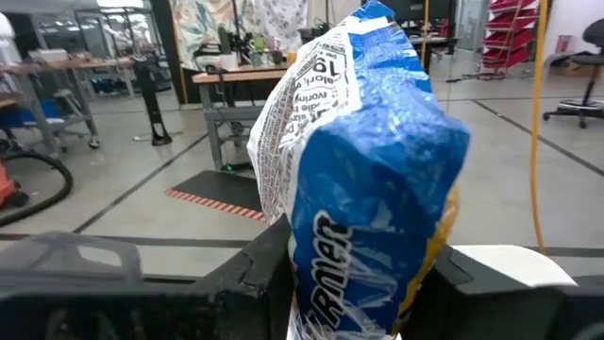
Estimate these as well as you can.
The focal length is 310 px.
Looking at the spot at (133,126) and the blue-and-yellow Maruchan packet located at (363,170), what sits nearer the lens is the blue-and-yellow Maruchan packet located at (363,170).
As the crow flies, the spot at (563,107) to the blue-and-yellow Maruchan packet located at (363,170) is 14.9 feet.
Weighing the spot at (325,300) against the spot at (84,178) for camera distance, the nearer is the spot at (325,300).
The range from the camera to the spot at (563,107) is 11.3 feet.
The z-distance from the camera to the spot at (126,80) is 18.0 feet.
Looking through the camera, the spot at (216,47) is about 8.3 feet away.
